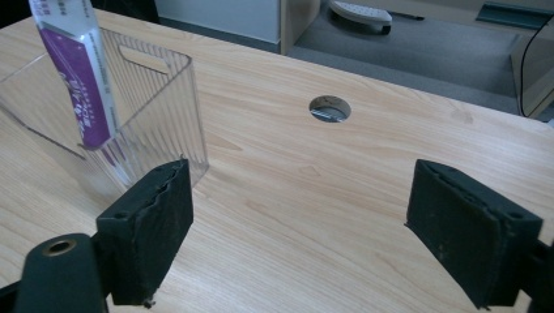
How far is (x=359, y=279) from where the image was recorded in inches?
8.37

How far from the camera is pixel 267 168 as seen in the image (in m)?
0.281

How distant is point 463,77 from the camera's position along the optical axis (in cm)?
136.9

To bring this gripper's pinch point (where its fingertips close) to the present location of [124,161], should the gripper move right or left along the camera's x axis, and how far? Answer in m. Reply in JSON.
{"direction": "left", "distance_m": 0.101}

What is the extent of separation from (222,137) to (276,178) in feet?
0.258

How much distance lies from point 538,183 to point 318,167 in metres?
0.213

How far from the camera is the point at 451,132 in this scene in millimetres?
317

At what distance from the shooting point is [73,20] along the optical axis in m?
0.204

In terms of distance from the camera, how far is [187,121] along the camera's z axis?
0.708ft

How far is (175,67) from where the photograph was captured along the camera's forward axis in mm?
207

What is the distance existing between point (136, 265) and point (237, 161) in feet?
0.734

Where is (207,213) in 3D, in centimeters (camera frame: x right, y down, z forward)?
(-6.1, 5.0, 24.8)

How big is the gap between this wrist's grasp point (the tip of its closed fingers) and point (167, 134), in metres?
0.125

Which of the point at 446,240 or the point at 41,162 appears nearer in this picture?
the point at 446,240

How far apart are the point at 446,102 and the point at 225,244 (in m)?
0.311

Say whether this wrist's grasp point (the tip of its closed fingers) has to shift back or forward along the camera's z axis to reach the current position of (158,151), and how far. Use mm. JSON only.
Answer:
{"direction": "forward", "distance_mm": 87}

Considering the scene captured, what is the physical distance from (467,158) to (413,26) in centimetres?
173.8

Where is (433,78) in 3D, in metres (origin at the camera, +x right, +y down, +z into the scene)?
(0.755, -0.374, 1.361)

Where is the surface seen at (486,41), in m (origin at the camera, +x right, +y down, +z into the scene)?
(1.200, -0.659, 1.608)

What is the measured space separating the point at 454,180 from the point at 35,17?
10.44 inches

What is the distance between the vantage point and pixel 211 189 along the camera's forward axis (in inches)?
10.39

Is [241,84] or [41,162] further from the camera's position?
[241,84]

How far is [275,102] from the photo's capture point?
1.139 feet

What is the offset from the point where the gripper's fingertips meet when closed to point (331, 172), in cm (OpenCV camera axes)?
(4.5, 1.0, 16.6)

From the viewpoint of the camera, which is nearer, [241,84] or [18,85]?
[18,85]

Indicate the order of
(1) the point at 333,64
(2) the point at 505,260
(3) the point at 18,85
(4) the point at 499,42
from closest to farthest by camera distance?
(2) the point at 505,260 → (3) the point at 18,85 → (1) the point at 333,64 → (4) the point at 499,42

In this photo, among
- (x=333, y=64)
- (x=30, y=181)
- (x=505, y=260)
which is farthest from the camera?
(x=333, y=64)
